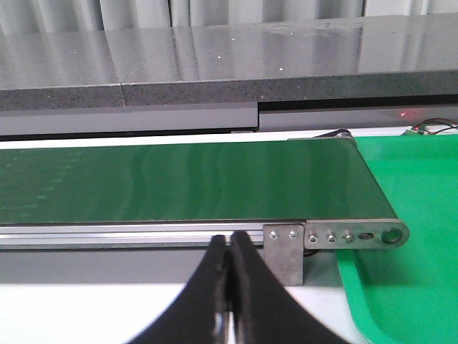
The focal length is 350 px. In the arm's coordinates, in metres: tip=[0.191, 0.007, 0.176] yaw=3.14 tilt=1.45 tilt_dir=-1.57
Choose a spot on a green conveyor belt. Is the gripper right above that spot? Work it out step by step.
Green conveyor belt: pixel (179, 179)
Spot straight below the gripper: below the picture
Gap right in the picture ≈ -0.056 m
Gap up in the picture ≈ 0.219 m
Picture right, in the arm's axes = (cos(yaw), sin(yaw)) = (cos(3.14), sin(3.14)) = (-1.000, 0.002)
Picture up, in the arm's axes = (-sin(yaw), cos(yaw)) = (-0.002, -1.000)
Move = gap right · picture right + gap up · picture up = -0.056 · (-1.000, 0.002) + 0.219 · (-0.002, -1.000) = (0.056, -0.219) m
Target = tip + move = (0.191, 0.007) + (0.056, -0.219) = (0.247, -0.212) m
Length of the move = √(0.056² + (-0.219)²) = 0.226 m
Lined up (within 0.02 m)? 0.226 ≥ 0.02, so no
